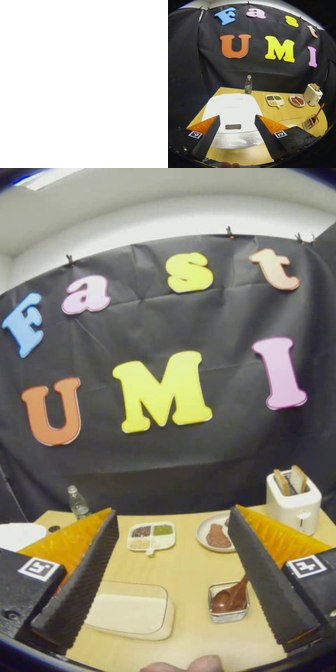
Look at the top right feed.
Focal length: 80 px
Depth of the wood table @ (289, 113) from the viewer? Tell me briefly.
Its depth is about 44.1 centimeters.
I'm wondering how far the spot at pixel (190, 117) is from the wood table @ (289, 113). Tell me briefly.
About 95.5 centimeters apart.
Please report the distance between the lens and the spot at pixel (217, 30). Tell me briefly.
Looks like 51.7 centimeters.
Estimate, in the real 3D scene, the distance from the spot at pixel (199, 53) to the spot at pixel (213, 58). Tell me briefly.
Around 19.7 centimeters.
